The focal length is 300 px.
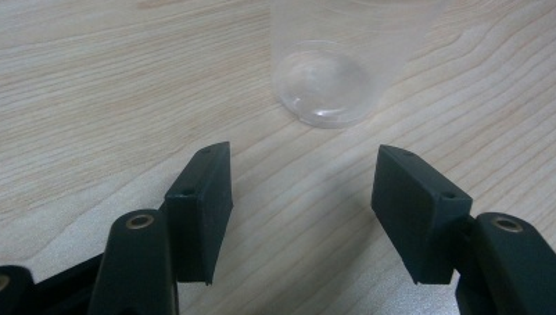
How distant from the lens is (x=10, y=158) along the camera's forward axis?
0.110 metres

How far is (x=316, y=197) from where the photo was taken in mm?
112

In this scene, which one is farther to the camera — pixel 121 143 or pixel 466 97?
pixel 466 97

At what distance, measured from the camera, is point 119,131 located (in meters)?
0.119

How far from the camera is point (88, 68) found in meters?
0.134

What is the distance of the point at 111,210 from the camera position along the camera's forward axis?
10.3 centimetres

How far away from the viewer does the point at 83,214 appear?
10.2 centimetres

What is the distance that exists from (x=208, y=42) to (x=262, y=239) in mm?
101

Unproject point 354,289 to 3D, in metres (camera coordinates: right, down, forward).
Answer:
(0.025, 0.043, 0.097)

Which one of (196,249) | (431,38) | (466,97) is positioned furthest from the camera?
(431,38)

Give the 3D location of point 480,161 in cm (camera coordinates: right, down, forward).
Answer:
(8.5, 0.2, 12.6)

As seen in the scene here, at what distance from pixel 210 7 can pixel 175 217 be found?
0.442ft

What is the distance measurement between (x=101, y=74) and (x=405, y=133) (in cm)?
13.7

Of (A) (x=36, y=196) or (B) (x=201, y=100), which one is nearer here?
(A) (x=36, y=196)

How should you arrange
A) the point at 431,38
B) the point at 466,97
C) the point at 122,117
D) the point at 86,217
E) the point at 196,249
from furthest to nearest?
the point at 431,38 → the point at 466,97 → the point at 122,117 → the point at 86,217 → the point at 196,249

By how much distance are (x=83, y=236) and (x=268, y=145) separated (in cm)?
7.2

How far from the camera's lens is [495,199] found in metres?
0.118

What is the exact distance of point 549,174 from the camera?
126mm

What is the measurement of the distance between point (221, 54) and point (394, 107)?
0.085 meters

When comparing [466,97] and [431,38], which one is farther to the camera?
[431,38]

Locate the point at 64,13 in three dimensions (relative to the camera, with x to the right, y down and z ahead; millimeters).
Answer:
(-108, -73, 151)

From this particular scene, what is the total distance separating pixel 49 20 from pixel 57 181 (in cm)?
9.4

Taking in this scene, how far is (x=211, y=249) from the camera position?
0.240 ft
